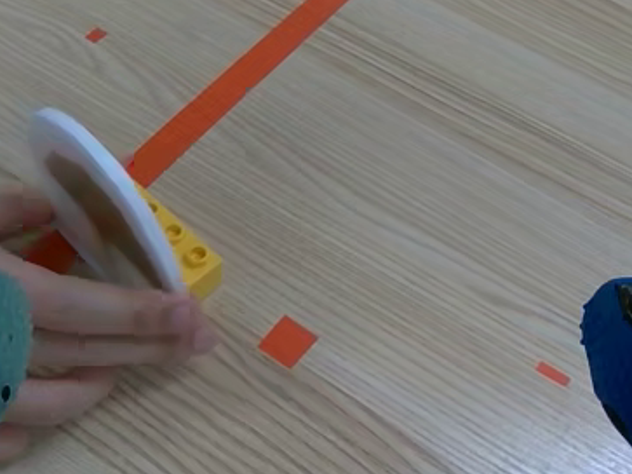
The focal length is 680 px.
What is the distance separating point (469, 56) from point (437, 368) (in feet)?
0.652

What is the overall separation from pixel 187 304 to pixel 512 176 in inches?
7.49

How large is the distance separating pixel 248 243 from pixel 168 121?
0.281ft

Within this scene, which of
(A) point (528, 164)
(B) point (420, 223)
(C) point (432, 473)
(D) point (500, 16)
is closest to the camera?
(C) point (432, 473)

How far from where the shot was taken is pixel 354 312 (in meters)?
0.313

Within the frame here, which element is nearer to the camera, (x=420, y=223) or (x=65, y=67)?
(x=420, y=223)

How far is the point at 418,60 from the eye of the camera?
40.0 centimetres

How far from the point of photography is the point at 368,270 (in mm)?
325

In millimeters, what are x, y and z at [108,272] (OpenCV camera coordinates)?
(-90, 16, 303)

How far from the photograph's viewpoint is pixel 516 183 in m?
0.356

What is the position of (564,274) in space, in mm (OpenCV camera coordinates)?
(123, 18, 329)

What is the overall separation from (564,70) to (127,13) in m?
0.258

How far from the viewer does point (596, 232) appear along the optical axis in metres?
0.342

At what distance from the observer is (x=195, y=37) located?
400mm

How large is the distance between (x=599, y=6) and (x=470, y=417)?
29.3cm

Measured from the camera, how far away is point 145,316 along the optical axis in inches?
10.02

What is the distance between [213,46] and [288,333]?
18.2cm

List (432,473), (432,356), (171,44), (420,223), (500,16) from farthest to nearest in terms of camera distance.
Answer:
(500,16), (171,44), (420,223), (432,356), (432,473)

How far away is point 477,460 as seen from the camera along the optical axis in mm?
279

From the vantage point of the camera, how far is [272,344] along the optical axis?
11.95 inches

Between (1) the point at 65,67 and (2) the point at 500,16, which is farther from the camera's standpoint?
(2) the point at 500,16

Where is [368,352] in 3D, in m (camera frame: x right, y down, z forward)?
(0.024, 0.052, 0.303)

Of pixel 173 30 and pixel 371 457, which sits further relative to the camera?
pixel 173 30
